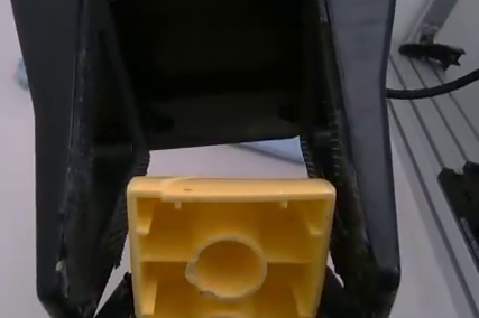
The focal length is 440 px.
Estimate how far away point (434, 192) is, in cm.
50.4
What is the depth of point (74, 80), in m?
0.083
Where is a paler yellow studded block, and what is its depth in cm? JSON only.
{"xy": [229, 253], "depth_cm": 7.3}
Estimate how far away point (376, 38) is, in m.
0.079
